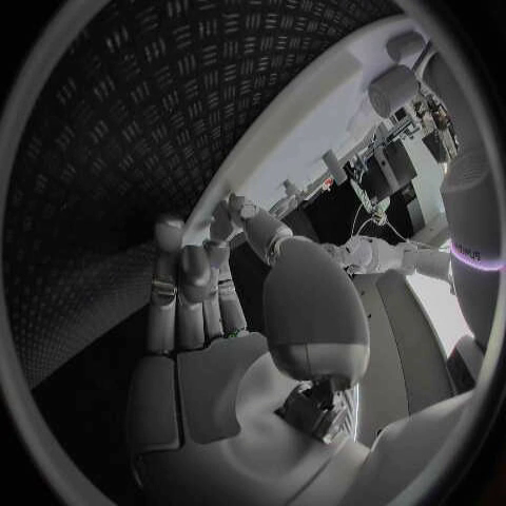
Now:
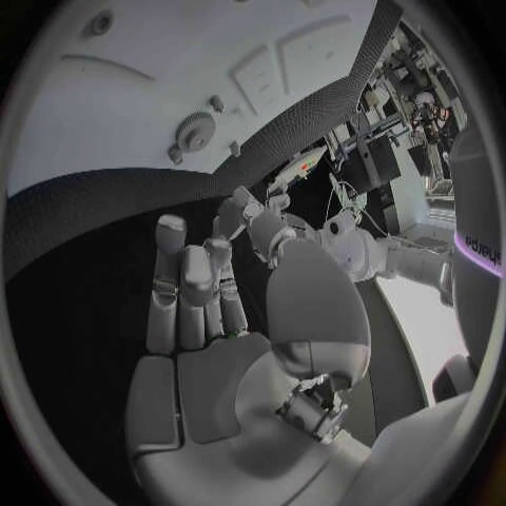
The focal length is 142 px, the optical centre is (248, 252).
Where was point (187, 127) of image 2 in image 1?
[279, 207]
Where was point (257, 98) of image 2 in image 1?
[314, 177]
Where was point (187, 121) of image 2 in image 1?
[278, 203]
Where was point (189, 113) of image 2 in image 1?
[280, 199]
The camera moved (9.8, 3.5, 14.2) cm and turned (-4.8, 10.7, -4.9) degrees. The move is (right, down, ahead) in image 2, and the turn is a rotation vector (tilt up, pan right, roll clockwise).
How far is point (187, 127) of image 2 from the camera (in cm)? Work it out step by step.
Match in image 1: (279, 207)
Lens distortion: too large to triangulate
Depth ≈ 14.8 cm
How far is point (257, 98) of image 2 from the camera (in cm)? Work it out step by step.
Match in image 1: (314, 177)
Lens distortion: too large to triangulate
Depth ≈ 17.3 cm
